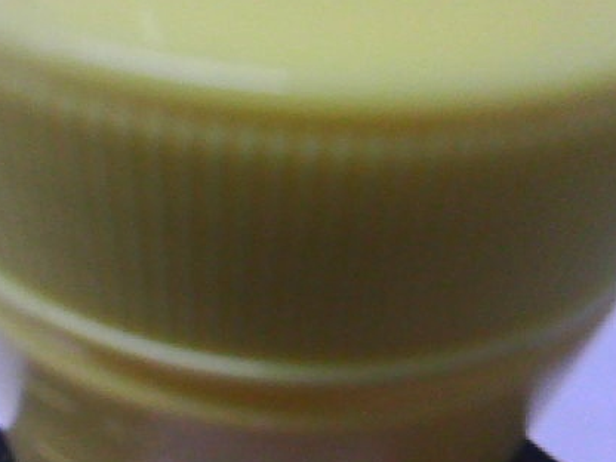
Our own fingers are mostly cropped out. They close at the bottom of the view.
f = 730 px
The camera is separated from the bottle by 8 cm.
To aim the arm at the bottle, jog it 0 cm to the right and 5 cm up.
